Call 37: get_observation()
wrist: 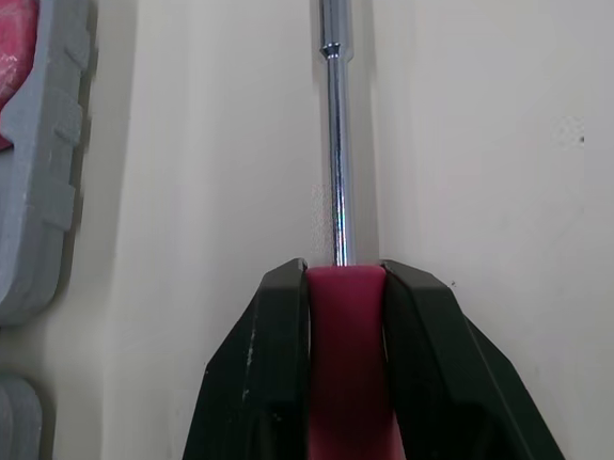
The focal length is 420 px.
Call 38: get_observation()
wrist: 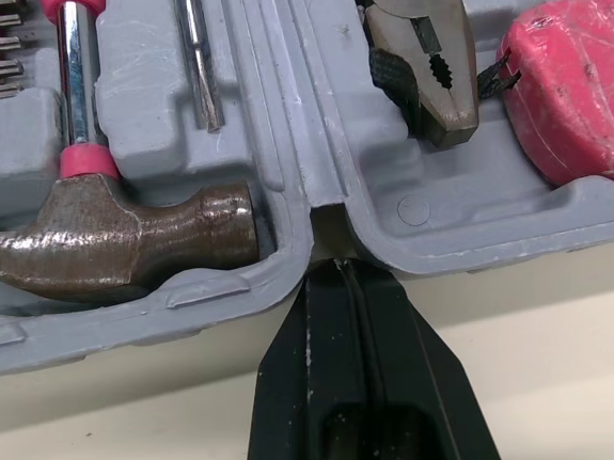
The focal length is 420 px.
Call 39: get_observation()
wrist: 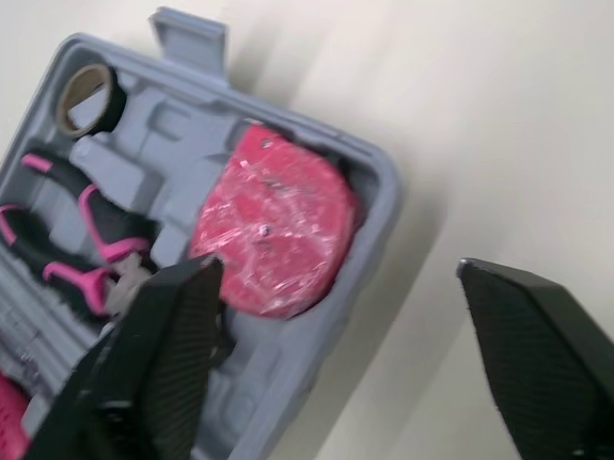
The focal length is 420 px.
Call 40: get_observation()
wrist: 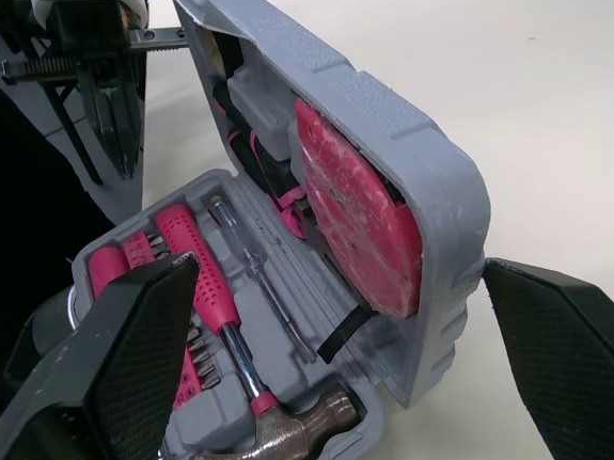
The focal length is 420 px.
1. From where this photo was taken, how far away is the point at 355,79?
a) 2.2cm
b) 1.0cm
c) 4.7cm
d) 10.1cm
d)
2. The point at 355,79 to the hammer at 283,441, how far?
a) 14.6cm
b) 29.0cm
a)
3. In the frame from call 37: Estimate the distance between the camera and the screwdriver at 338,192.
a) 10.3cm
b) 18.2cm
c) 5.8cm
a)
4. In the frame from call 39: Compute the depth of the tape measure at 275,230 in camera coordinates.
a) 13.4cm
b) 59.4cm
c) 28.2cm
a)
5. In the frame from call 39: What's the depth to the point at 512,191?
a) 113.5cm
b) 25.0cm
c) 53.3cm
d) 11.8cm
d)
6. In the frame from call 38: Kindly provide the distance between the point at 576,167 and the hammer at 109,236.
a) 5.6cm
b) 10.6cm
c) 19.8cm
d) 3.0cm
b)
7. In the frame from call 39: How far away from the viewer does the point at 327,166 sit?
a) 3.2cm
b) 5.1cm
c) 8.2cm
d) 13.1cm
d)
